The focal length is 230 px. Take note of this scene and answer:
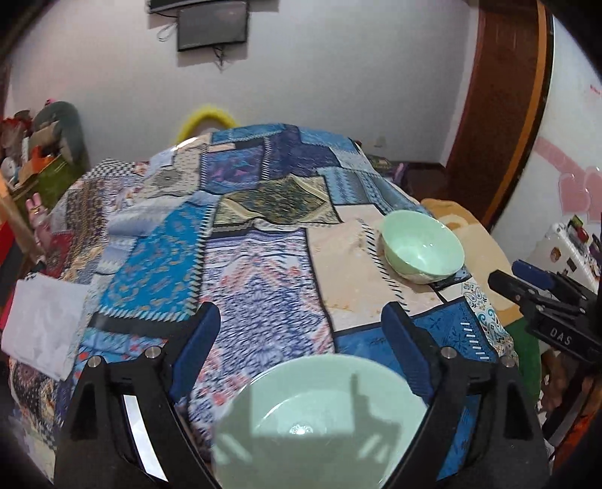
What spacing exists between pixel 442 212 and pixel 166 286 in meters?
0.491

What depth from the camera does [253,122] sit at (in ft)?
4.278

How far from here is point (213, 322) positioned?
100 millimetres

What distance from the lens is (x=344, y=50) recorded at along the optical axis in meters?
1.076

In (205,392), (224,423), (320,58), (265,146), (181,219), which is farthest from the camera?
(320,58)

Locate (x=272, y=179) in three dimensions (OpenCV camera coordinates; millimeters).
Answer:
(-69, -151, 528)

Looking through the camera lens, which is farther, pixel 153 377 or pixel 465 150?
pixel 465 150

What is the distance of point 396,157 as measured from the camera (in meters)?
1.831

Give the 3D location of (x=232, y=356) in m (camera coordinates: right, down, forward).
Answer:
(-0.076, 0.124, 0.224)

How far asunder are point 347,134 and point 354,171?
1.176 metres

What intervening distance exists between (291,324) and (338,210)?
279mm

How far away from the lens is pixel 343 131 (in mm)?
1525

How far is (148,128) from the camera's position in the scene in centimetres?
107.1

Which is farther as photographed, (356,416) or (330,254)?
(330,254)

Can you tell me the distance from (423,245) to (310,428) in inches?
12.60

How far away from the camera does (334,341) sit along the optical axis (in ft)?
0.750

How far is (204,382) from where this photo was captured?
202mm

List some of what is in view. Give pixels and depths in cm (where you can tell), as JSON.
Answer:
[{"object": "patchwork bedspread", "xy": [248, 271], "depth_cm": 30.0}, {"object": "pale green plate", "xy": [320, 418], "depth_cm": 17.1}, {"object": "pale green bowl", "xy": [423, 250], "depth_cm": 35.0}, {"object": "white folded cloth", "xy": [41, 324]}]
